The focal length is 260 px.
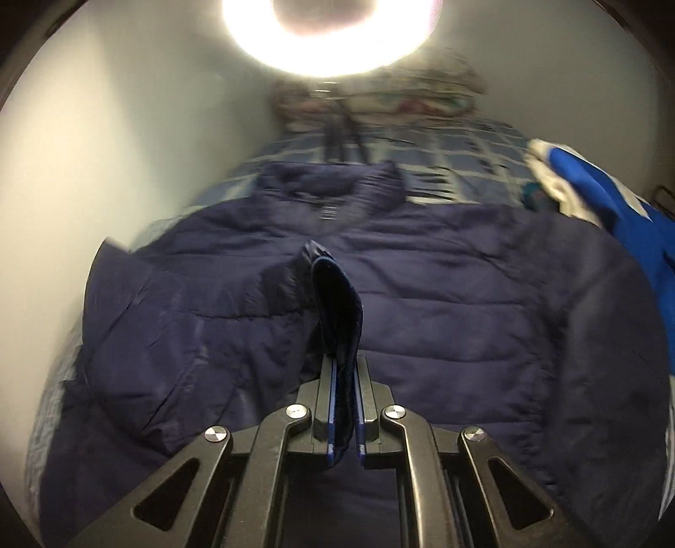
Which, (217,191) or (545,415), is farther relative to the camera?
(217,191)

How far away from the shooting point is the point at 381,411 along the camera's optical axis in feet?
0.261

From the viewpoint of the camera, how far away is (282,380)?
0.195 m

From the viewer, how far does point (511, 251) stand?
23.0cm

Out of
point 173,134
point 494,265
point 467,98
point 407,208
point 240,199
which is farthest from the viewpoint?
point 467,98

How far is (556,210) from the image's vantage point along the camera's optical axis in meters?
0.198

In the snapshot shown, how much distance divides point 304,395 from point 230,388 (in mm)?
137

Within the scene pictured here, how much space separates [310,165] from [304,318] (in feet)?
0.861

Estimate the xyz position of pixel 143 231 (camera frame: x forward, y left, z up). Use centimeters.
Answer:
(46.1, 44.7, 14.0)

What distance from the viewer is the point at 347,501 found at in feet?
0.400

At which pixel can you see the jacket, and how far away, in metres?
[442,303], 0.224 metres

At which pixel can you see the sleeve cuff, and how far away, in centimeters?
(337, 303), 11.7 centimeters

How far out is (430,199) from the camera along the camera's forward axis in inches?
15.45

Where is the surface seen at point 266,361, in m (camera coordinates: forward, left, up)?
(0.208, 0.061, -0.058)

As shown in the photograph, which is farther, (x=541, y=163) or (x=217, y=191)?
(x=217, y=191)

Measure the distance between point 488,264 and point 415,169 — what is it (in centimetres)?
34.4

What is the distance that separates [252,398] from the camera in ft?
0.612

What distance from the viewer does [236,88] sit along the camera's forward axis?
606mm

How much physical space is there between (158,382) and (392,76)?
3.257 feet
